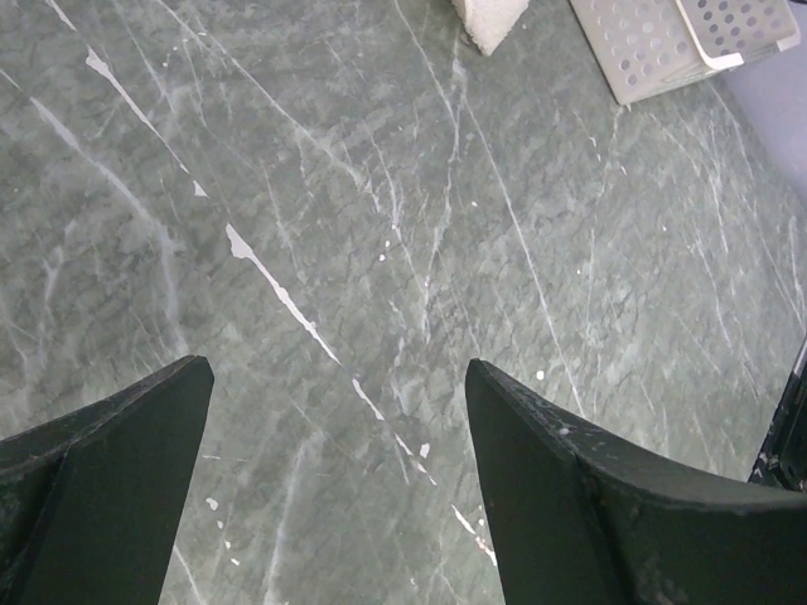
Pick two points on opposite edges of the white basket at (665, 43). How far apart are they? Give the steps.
Physical size ≈ 17.4 cm
Edges: (594, 52), (776, 52)
Size in the image = 776 - 594 = 182 px
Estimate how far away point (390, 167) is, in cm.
36.4
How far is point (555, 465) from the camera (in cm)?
8.4
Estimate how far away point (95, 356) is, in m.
0.258
